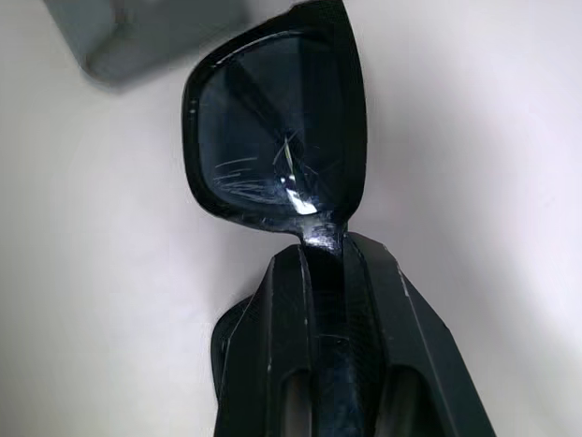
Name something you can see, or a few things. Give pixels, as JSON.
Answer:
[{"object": "glasses", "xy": [275, 134]}]

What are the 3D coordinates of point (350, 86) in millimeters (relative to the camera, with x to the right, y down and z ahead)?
(15, -34, 97)

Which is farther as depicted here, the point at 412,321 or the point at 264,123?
the point at 264,123

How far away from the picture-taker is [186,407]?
0.388ft

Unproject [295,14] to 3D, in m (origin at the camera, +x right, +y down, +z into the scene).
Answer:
(0.001, -0.055, 0.099)

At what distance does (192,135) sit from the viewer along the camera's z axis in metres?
0.10

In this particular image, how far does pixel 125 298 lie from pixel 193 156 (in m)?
0.05

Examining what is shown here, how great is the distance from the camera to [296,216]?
0.10 m

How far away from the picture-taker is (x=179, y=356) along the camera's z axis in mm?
120

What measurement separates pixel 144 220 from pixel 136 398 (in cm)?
5.7

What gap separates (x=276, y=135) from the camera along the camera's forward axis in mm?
99

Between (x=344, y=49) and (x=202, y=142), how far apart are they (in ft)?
0.15

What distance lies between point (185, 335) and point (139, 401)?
2.5cm

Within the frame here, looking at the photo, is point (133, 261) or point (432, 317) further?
point (133, 261)

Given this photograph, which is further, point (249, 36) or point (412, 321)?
point (249, 36)

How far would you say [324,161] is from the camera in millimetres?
97

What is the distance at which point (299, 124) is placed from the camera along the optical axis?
9.8 centimetres

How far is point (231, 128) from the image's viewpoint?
0.10 metres
